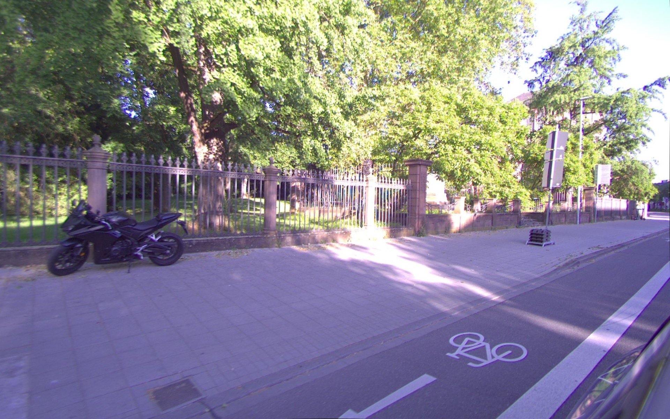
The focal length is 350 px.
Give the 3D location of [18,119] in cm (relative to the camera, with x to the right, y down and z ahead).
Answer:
(-1338, -353, 1484)

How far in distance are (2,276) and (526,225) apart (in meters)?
20.5

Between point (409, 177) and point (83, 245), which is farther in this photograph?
point (409, 177)

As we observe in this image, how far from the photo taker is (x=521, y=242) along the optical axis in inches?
459

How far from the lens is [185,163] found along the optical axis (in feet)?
24.4

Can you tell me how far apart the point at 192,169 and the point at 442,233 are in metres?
9.37

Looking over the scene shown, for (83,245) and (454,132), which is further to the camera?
(454,132)

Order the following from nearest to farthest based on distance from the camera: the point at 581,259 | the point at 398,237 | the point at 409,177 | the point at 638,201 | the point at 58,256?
the point at 58,256 → the point at 581,259 → the point at 398,237 → the point at 409,177 → the point at 638,201

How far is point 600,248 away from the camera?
10934mm

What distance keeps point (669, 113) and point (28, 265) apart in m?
44.3

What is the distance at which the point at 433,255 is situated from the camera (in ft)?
29.2

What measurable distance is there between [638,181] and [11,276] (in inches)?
2127

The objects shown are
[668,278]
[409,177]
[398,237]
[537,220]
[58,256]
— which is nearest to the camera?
[58,256]

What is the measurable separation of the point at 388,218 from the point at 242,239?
705 cm

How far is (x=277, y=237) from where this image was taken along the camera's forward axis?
8.76 metres

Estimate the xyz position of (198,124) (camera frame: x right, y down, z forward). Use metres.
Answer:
(-3.86, -2.29, 10.10)

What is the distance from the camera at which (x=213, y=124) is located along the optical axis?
10496 mm

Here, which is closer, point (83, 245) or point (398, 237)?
point (83, 245)

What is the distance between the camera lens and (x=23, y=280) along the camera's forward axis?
4976 mm

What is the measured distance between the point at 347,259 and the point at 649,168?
4260 centimetres

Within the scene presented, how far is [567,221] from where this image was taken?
77.0 ft

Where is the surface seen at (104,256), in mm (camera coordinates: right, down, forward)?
(-3693, 809, 5671)

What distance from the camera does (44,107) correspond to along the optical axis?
52.0 feet
